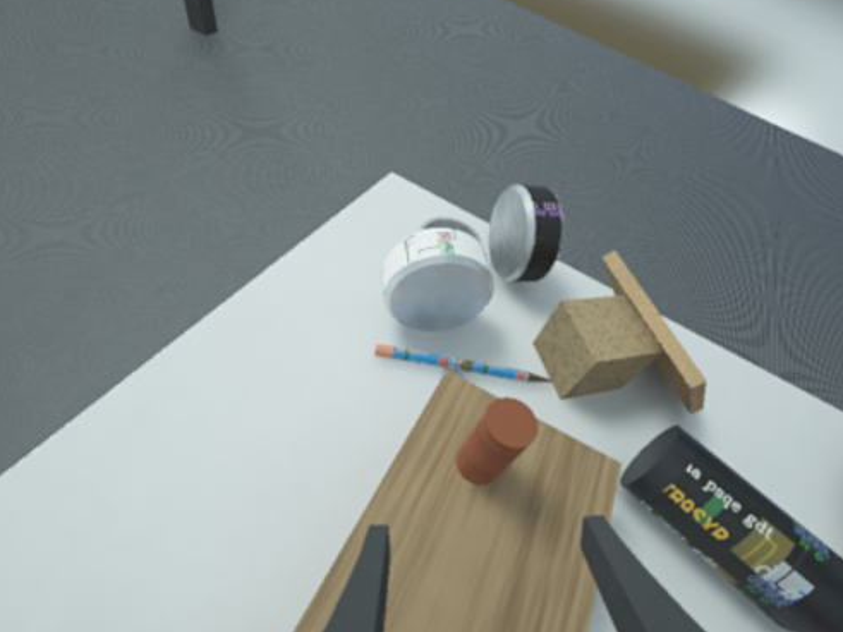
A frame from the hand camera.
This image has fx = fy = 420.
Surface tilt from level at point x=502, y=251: 90 degrees
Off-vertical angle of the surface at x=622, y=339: 90 degrees
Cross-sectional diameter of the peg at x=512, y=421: 0.026 m
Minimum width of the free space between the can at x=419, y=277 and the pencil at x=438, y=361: 0.020 m
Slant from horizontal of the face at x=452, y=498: 0 degrees
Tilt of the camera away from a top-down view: 41 degrees
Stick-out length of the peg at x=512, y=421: 0.054 m
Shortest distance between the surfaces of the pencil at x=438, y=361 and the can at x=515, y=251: 0.086 m
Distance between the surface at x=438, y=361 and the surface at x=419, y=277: 0.070 m
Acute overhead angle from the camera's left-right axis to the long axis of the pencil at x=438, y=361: 5 degrees
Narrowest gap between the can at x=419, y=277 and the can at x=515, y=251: 0.038 m
